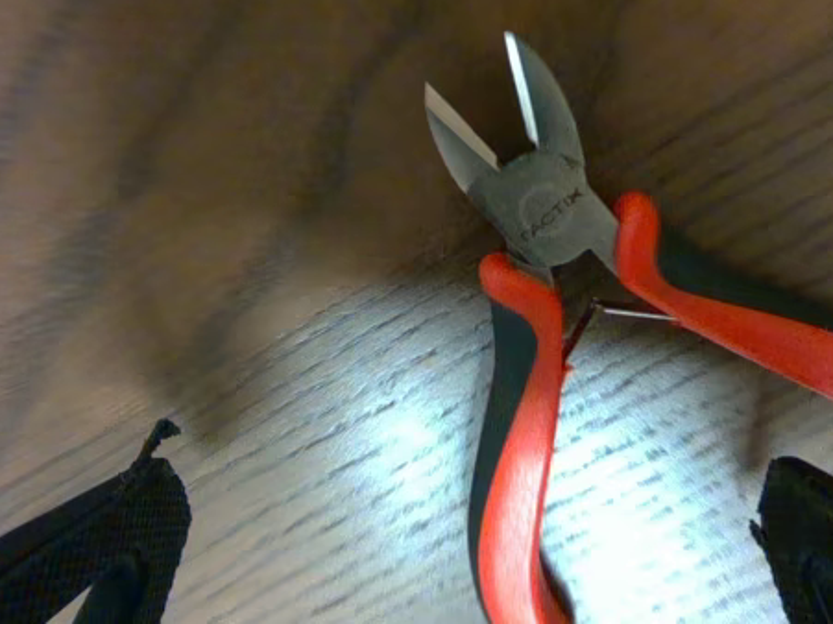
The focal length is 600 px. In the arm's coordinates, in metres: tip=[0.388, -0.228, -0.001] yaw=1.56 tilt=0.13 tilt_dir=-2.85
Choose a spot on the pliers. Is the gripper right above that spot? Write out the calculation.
Pliers: at (815, 346)
Where the gripper would land: (466, 508)
Offset right in the image ~ 0.046 m
Offset up in the image ~ 0.031 m
Image right, in the arm's axes = (cos(yaw), sin(yaw)) = (cos(1.56), sin(1.56)) = (0.011, 1.000)
Image up, in the arm's axes = (-sin(yaw), cos(yaw)) = (-1.000, 0.011)
Move = offset right * image right + offset up * image up = 0.046 * (0.011, 1.000) + 0.031 * (-1.000, 0.011) = (-0.030, 0.046) m
Target = tip + move = (0.388, -0.228) + (-0.030, 0.046) = (0.358, -0.182) m
Length of the move = sqrt((-0.030)**2 + 0.046**2) = 0.055 m
Lined up (within 0.02 m)? 0.055 >= 0.02, so no
